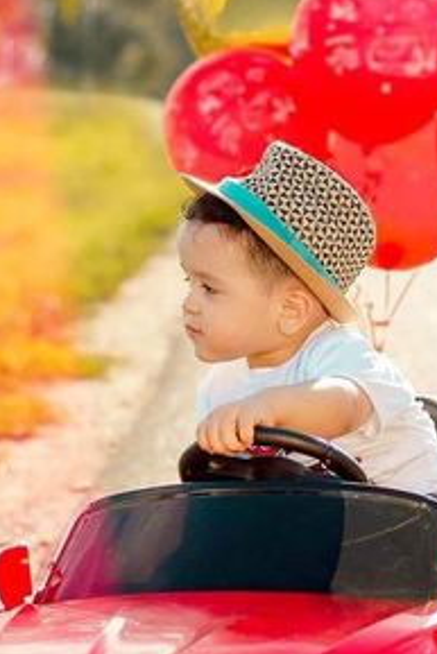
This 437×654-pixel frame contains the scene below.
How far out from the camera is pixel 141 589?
191 inches

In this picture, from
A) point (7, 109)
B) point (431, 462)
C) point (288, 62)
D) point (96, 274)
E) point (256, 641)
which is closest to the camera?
point (256, 641)

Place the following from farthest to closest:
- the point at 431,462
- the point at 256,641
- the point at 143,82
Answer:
1. the point at 143,82
2. the point at 431,462
3. the point at 256,641

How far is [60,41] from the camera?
78319 mm

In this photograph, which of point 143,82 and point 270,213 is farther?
point 143,82

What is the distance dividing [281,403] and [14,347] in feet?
31.6

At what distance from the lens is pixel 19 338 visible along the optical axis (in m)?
14.9

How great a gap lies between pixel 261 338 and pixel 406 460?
42 cm

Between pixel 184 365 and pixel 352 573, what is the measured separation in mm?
8788

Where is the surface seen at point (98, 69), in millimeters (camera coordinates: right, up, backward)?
(-3916, 8424, -78366)

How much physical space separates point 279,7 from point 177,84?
0.50 m

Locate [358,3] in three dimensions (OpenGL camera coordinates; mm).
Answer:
(421, 970, -7176)

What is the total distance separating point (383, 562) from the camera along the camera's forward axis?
473 centimetres

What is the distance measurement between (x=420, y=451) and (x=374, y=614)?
71cm

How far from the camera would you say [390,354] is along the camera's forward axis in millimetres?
12993

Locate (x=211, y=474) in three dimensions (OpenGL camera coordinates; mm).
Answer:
(-14, -306, -5004)

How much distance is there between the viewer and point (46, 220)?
26.9m

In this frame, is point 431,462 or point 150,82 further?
point 150,82

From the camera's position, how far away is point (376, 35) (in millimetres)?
7133

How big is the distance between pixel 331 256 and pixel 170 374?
798 cm

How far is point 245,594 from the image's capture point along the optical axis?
15.4 ft

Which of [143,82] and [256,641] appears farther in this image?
[143,82]

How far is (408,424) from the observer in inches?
202
